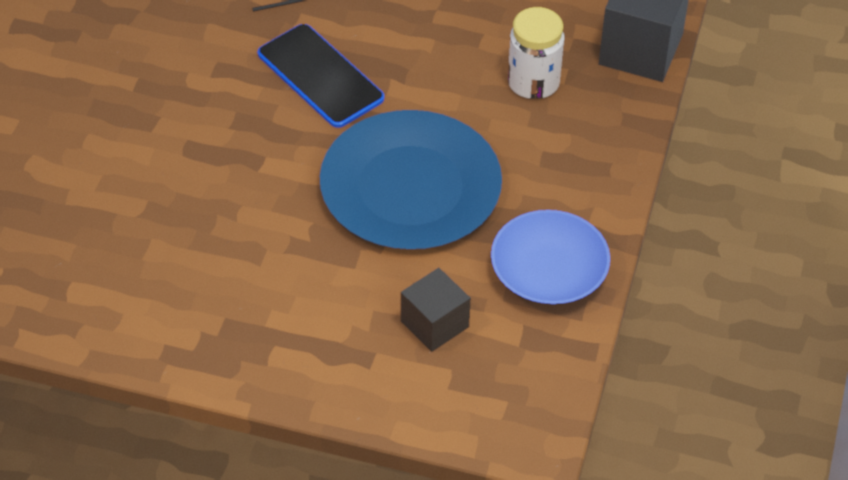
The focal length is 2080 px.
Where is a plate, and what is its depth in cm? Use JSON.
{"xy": [410, 179], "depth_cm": 230.6}
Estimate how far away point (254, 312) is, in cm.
219.4
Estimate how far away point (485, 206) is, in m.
2.269
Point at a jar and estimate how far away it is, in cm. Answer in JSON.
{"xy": [535, 53], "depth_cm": 232.6}
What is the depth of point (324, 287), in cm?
221.6
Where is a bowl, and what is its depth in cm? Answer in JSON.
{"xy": [550, 256], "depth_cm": 224.1}
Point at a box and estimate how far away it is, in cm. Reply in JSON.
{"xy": [642, 36], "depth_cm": 236.4}
